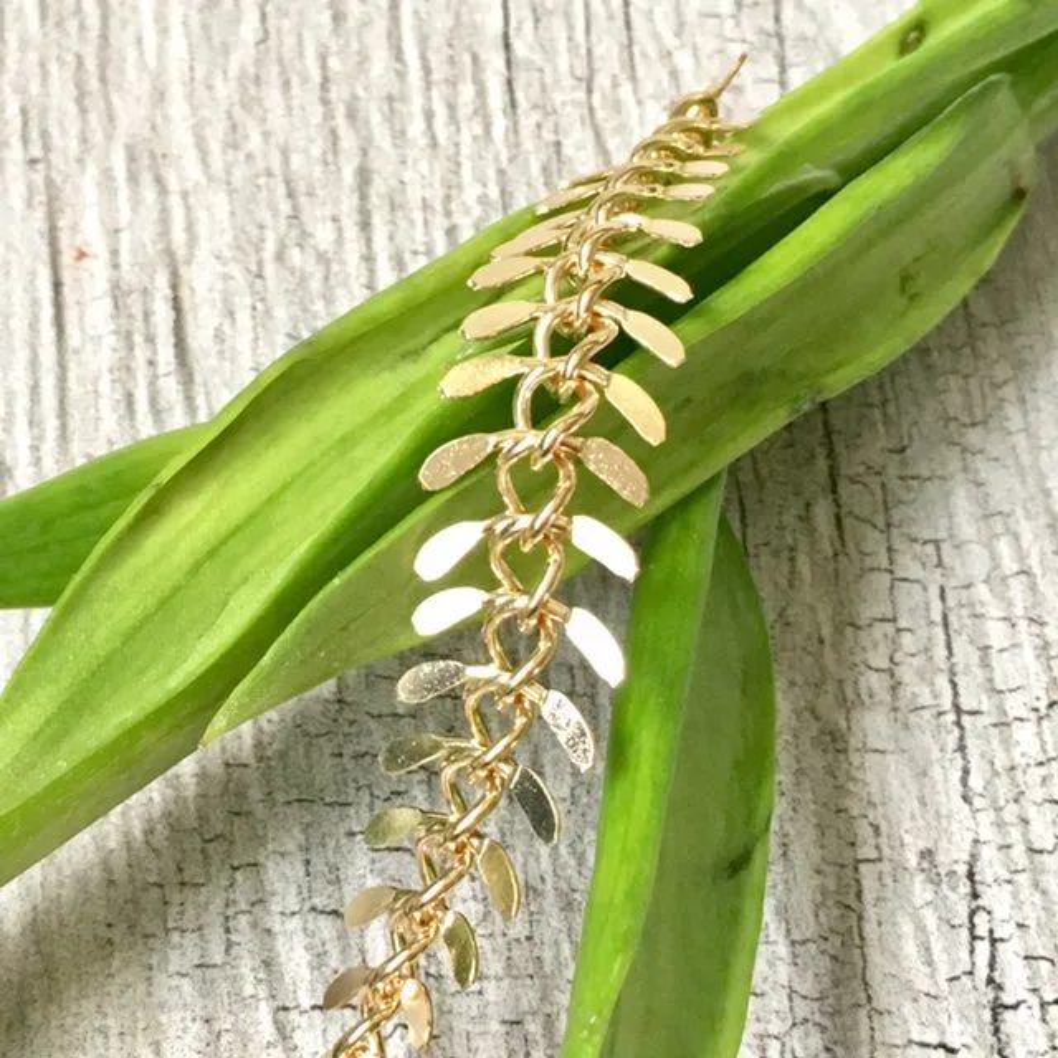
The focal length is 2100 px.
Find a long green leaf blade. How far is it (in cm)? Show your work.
Position in the image: (705, 843)
Edges: (670, 1052), (729, 526)
Size in the image = √((729 - 670)² + (1052 - 526)²) = 529 px
True size ≈ 3.8 cm
Distance = focal length · true size / size in the image = 2100 · 3.8 / 529 = 15.1 cm
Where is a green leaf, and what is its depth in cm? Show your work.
Position in the image: (729, 362)
Edges: (207, 733), (1027, 151)
Size in the image = √((1027 - 207)² + (733 - 151)²) = 1006 px
True size ≈ 7.8 cm
Distance = focal length · true size / size in the image = 2100 · 7.8 / 1006 = 16.3 cm
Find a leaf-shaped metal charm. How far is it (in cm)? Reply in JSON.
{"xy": [483, 374], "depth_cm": 15.1}
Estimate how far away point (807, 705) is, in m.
0.174
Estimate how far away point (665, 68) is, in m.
0.215
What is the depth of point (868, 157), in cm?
17.0
